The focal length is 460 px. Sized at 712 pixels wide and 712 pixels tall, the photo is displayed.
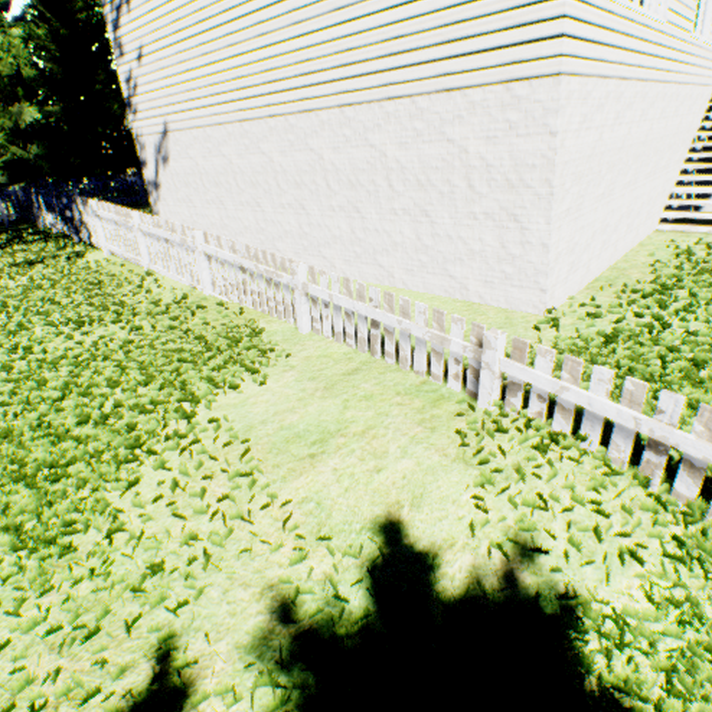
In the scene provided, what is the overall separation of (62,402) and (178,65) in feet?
24.2

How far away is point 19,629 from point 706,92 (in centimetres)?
1465

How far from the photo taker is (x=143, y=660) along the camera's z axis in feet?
8.21

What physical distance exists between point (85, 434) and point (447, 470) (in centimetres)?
306

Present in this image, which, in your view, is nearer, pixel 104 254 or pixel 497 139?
pixel 497 139

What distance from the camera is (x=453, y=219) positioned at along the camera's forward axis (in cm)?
588

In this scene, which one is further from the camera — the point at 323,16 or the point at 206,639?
the point at 323,16

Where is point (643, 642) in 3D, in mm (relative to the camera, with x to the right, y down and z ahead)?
(1527, 1501, 2548)

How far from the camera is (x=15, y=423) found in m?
4.41

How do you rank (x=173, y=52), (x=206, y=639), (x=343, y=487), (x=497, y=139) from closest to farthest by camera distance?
(x=206, y=639)
(x=343, y=487)
(x=497, y=139)
(x=173, y=52)

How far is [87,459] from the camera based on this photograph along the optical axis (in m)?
3.82

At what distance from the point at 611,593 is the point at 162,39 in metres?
11.0

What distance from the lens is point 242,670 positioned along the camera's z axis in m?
2.45

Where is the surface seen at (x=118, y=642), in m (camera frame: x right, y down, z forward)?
(-1.24, 1.48, 2.59)

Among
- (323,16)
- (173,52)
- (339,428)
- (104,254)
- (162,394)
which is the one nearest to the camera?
(339,428)

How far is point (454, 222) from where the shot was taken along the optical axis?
5.88m

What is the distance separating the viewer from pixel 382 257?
274 inches

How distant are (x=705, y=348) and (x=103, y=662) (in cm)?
537

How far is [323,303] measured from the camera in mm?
5311

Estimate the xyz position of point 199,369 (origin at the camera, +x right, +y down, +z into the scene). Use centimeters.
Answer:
(-163, 12, 490)

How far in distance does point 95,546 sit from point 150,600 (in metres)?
0.62

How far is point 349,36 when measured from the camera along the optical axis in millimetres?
5837

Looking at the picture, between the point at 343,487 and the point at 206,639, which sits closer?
the point at 206,639
